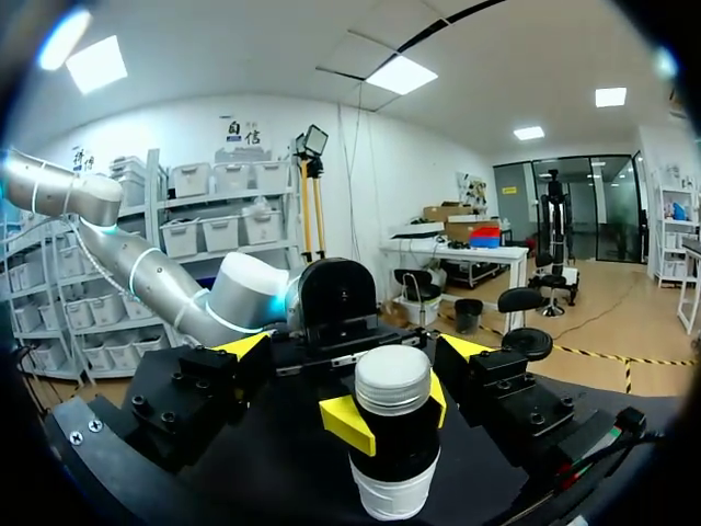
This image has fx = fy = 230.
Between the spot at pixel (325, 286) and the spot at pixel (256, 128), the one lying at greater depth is the spot at pixel (256, 128).
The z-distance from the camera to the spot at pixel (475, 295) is 8.5 feet.
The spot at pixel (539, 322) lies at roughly 5.3 feet from the camera.
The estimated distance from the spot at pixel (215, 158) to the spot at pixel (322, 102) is 4.3 feet.
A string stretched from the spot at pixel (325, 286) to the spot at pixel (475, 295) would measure 9.4 feet.
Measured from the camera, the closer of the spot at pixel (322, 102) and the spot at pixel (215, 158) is the spot at pixel (215, 158).
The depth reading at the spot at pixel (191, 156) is 4.9 feet.
